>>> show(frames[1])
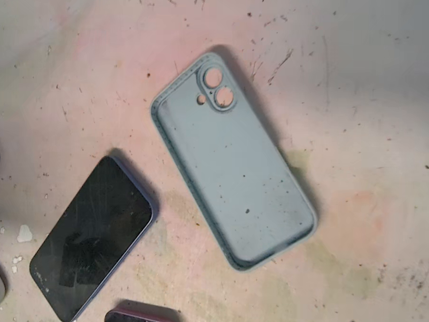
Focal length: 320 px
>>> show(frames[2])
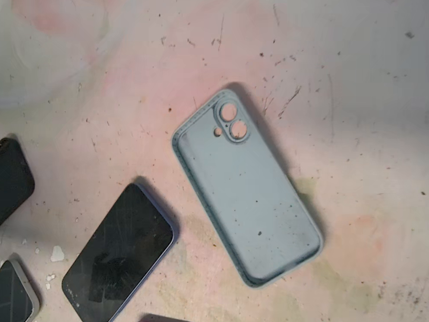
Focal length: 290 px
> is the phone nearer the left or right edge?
left
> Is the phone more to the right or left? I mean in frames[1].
left
